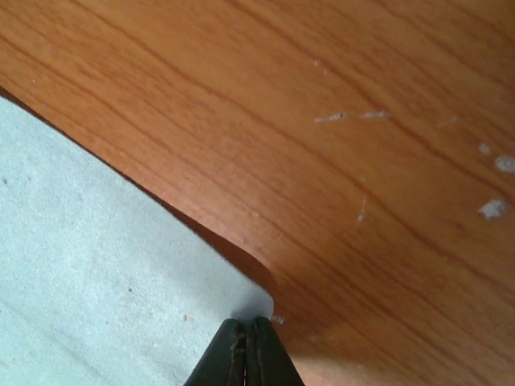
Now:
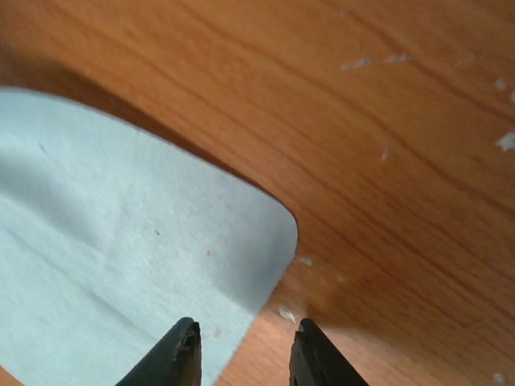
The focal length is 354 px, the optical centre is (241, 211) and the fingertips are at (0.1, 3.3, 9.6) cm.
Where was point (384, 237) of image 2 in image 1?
[361, 300]
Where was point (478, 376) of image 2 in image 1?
out of view
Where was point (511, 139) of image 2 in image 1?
[495, 206]
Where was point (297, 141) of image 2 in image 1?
[268, 196]
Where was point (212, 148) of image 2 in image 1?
[176, 198]
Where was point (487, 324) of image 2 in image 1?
out of view
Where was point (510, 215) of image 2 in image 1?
[491, 284]
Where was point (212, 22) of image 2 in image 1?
[173, 62]
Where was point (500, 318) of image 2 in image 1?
[479, 385]
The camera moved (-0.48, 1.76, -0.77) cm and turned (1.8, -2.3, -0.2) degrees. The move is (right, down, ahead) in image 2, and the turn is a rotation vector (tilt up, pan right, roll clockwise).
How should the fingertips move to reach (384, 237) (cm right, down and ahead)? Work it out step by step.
Match in image 1: (361, 300)
Lens distortion: small
With the camera's turn undone = (361, 300) rotated by (-1.8, 2.3, 0.2) degrees = (378, 314)
Parallax in y = 314 − 237 = 77 px
Pixels from centre = 314 − 211 = 103 px
Depth = (focal length × move down − pixels from centre × move ahead) ÷ parallax = (354 × 1.76 − 103 × (-0.77)) ÷ 77 = (623.04 − (-79.31)) ÷ 77 = 702.35 ÷ 77 = 9.1 cm
Right of the camera = (x − centre x) × depth ÷ focal length = (384 − 241) × 9.1 ÷ 354 = 3.7 cm
Down from the camera = (y − centre y) × depth ÷ focal length = (237 − 211) × 9.1 ÷ 354 = 0.7 cm
Offset = (right, down, depth) − fingertips = (3.7, 0.7, 9.1) − (0.1, 3.3, 9.6) = (3.6, -2.6, -0.5) cm
Between the fingers? no
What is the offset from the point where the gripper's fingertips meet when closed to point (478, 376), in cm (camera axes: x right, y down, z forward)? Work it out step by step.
Match in image 1: out of view, so can't triangulate
Estimated depth ≈ 9.1 cm
Right of the camera = (x − centre x) × depth ÷ focal length = (478 − 241) × 9.1 ÷ 354 = 6.1 cm
Down from the camera = (y − centre y) × depth ÷ focal length = (376 − 211) × 9.1 ÷ 354 = 4.2 cm
Offset = (right, down, depth) − fingertips = (6.1, 4.2, 9.1) − (0.1, 3.3, 9.6) = (6.0, 0.9, -0.5) cm
Between the fingers? no
